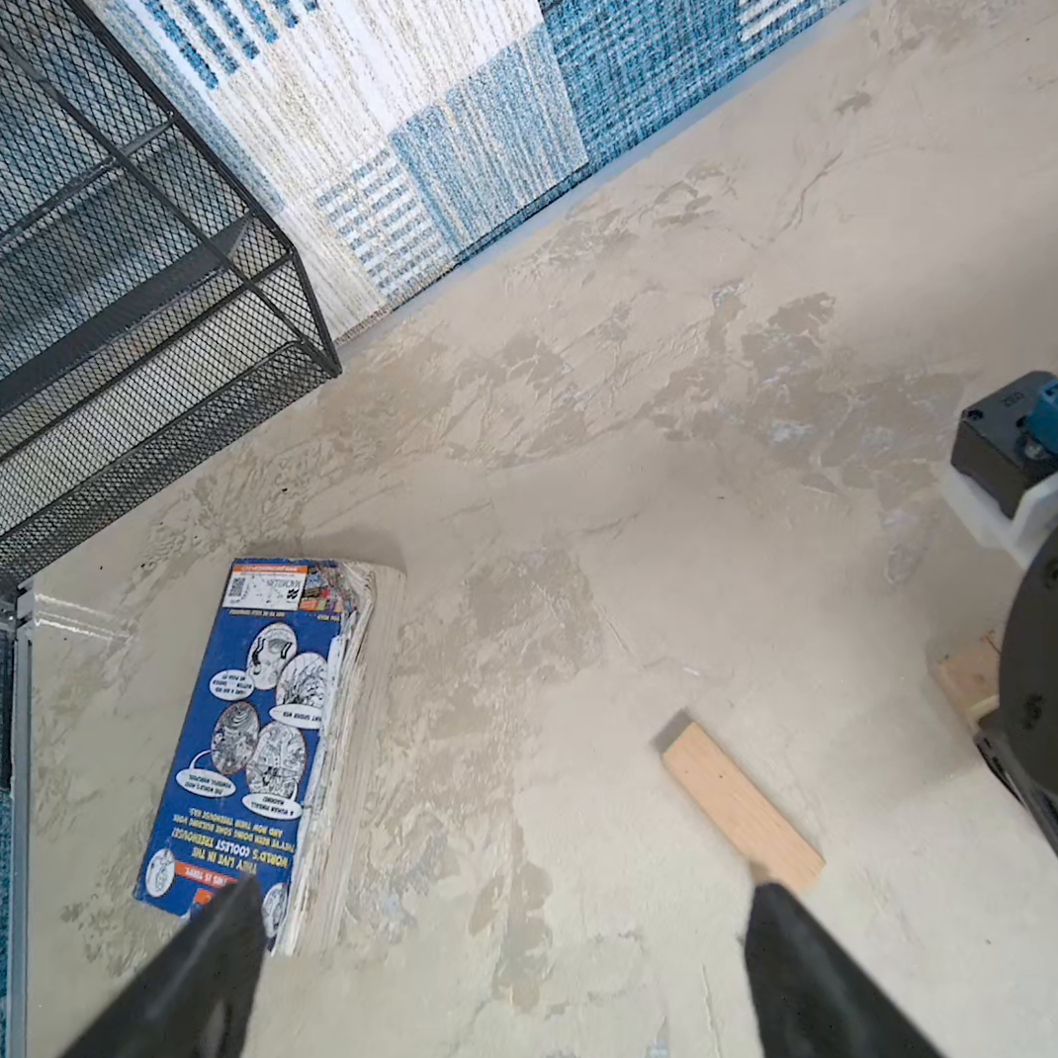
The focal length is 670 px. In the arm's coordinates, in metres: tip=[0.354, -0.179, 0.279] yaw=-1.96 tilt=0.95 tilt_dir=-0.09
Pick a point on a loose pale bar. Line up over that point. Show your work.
Loose pale bar: pixel (742, 809)
Going straight down, the gripper lands at: (701, 813)
Offset right in the image ≈ 0.018 m
Offset up in the image ≈ 0.002 m
Image right, in the arm's axes = (cos(yaw), sin(yaw)) = (cos(-1.96), sin(-1.96)) = (-0.379, -0.925)
Image up, in the arm's axes = (-sin(yaw), cos(yaw)) = (0.925, -0.379)
Move = offset right × image right + offset up × image up = 0.018 × (-0.379, -0.925) + 0.002 × (0.925, -0.379) = (-0.005, -0.017) m
New position = tip + move = (0.354, -0.179) + (-0.005, -0.017) = (0.349, -0.196) m
Distance to move = √((-0.005)² + (-0.017)²) = 0.018 m
Lined up already (within 0.02 m)? 0.018 < 0.02, so yes
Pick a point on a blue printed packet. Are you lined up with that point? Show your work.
Blue printed packet: pixel (260, 733)
Going straight down, the gripper lands at: (701, 813)
Offset right in the image ≈ -0.247 m
Offset up in the image ≈ 0.040 m
Image right, in the arm's axes = (cos(yaw), sin(yaw)) = (cos(-1.96), sin(-1.96)) = (-0.379, -0.925)
Image up, in the arm's axes = (-sin(yaw), cos(yaw)) = (0.925, -0.379)
Move = offset right × image right + offset up × image up = -0.247 × (-0.379, -0.925) + 0.040 × (0.925, -0.379) = (0.131, 0.213) m
New position = tip + move = (0.354, -0.179) + (0.131, 0.213) = (0.485, 0.034) m
Distance to move = √(0.131² + 0.213²) = 0.250 m
Lined up (within 0.02 m)? 0.250 ≥ 0.02, so no
